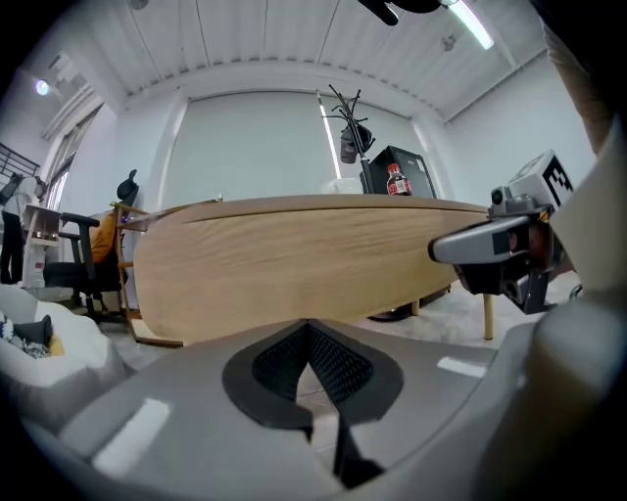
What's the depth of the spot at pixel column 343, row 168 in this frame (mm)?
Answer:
1507mm
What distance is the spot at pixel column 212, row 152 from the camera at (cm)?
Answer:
122.6cm
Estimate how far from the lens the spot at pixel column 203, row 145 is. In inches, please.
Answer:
47.6in
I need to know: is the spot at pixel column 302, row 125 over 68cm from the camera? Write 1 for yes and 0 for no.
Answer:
1
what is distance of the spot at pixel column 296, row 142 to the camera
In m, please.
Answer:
1.424m
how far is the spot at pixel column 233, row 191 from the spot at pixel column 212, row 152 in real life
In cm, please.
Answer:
57.3cm
